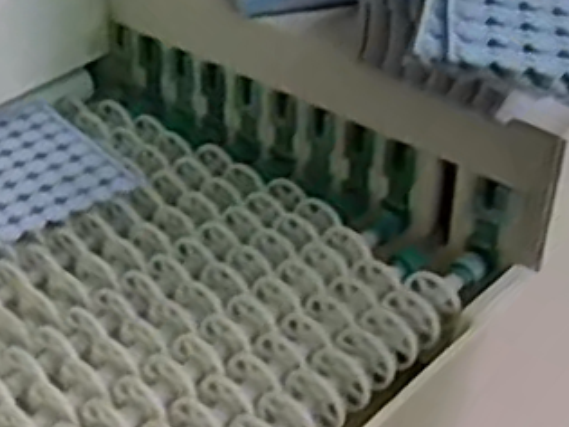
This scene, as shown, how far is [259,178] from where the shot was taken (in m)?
0.794

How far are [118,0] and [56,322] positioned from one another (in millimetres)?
316

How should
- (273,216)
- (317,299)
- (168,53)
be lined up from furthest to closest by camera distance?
(168,53) > (273,216) > (317,299)

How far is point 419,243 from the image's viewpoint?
766 mm

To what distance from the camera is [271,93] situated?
803mm

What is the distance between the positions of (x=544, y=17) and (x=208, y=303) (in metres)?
0.262

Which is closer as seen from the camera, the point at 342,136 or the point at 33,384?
the point at 33,384

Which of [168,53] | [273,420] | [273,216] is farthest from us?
[168,53]

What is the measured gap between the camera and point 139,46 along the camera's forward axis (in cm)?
88.2

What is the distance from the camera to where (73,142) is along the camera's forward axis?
810mm

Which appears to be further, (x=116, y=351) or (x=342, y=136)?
(x=342, y=136)

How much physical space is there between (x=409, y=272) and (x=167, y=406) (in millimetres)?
195

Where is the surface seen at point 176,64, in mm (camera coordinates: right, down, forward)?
(-87, -120, 865)

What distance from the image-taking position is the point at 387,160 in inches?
29.72

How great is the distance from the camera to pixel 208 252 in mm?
722

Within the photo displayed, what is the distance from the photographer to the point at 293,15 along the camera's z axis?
778 millimetres

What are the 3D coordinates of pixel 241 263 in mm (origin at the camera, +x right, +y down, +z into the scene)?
(-29, 33, 707)

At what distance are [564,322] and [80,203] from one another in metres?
0.412

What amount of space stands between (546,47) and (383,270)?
0.660ft

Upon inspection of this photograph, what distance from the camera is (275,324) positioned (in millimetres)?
664

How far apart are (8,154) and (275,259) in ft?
0.748

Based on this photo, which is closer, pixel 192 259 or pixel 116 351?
pixel 116 351

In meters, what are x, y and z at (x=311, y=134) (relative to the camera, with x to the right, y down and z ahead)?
(0.020, -0.058, 0.792)
